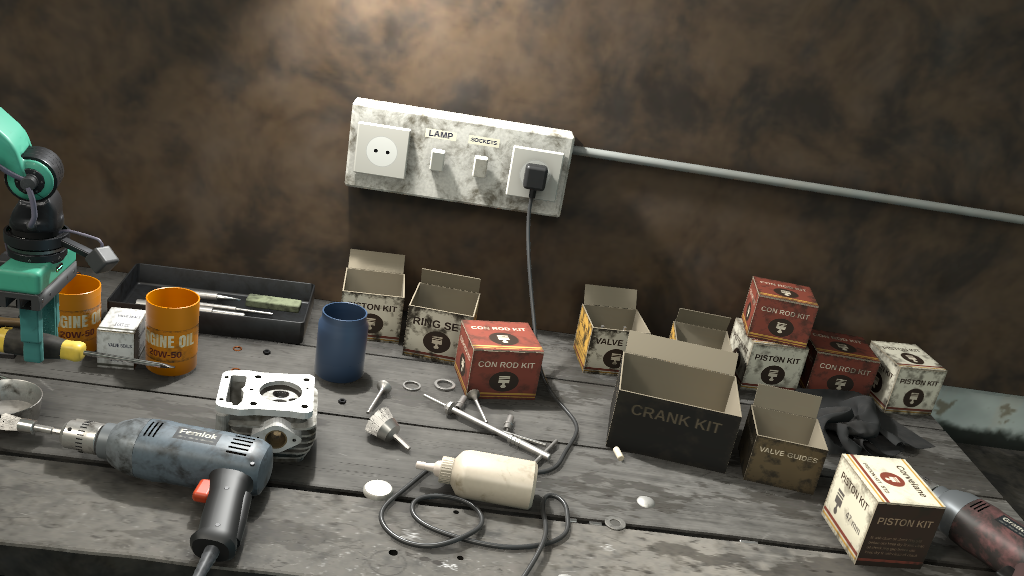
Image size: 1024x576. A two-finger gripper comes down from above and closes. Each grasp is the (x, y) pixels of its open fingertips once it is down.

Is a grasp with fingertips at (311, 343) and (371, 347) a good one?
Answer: No

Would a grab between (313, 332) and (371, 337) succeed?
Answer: Yes

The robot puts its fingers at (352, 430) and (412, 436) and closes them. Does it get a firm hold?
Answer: Yes

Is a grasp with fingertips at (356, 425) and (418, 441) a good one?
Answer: Yes

